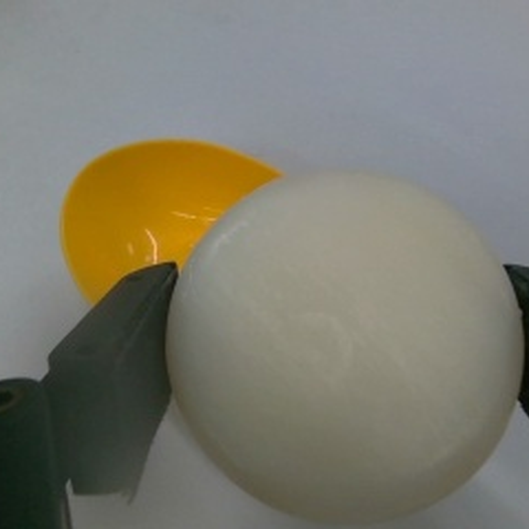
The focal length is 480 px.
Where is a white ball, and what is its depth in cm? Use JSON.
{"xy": [347, 344], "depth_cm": 7.4}
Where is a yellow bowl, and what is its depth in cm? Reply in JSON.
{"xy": [153, 192], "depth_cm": 18.8}
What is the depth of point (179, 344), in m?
0.081
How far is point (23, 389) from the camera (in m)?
0.064
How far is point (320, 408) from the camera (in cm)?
7.2
